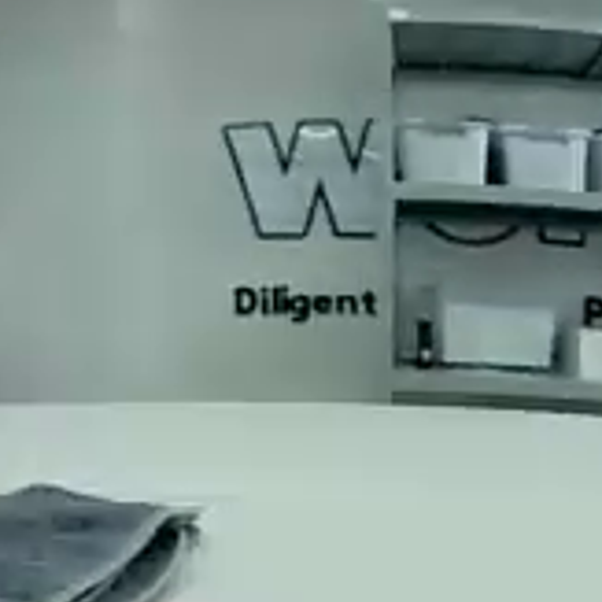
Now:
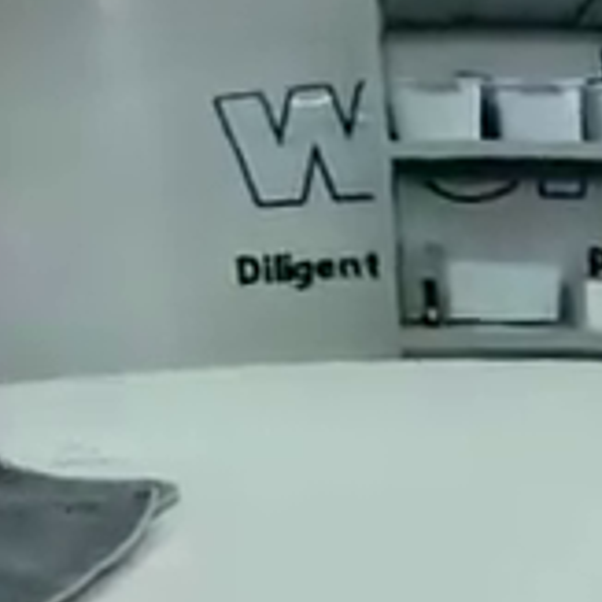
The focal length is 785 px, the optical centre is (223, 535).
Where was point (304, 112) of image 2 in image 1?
[311, 146]
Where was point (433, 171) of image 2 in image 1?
[436, 213]
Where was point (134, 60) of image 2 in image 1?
[147, 84]
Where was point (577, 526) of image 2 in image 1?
[569, 584]
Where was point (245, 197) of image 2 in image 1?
[247, 228]
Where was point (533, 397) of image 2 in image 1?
[526, 448]
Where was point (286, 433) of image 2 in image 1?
[283, 474]
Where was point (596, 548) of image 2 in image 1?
out of view
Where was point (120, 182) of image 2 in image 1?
[124, 205]
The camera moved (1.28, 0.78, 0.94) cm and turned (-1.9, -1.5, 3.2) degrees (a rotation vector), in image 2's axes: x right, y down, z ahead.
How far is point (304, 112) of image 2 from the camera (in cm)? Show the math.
Same point in image 1: (311, 146)
Lens distortion: too large to triangulate
Estimated depth ≈ 256.4 cm
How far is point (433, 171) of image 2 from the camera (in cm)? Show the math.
Same point in image 1: (436, 213)
Lens distortion: too large to triangulate
Estimated depth ≈ 252.4 cm
